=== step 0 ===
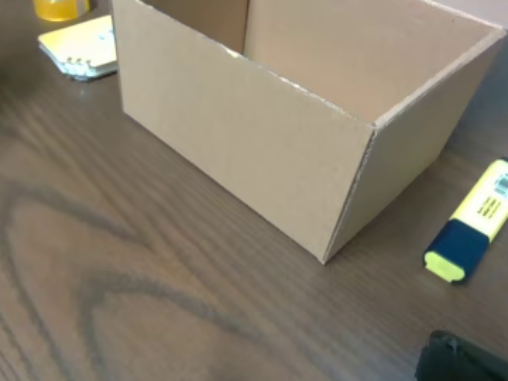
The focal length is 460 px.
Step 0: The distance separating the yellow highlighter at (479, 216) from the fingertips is twenty-five centimetres.
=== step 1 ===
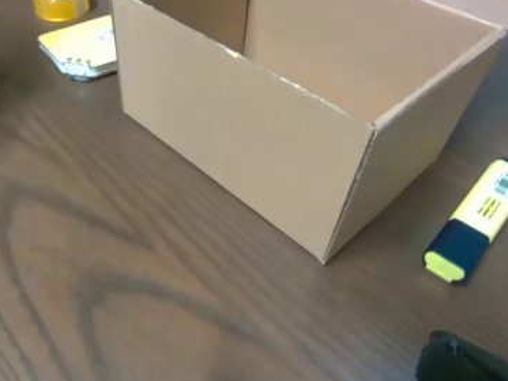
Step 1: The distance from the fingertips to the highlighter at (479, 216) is twenty-five centimetres.
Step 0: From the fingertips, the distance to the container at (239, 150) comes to nineteen centimetres.
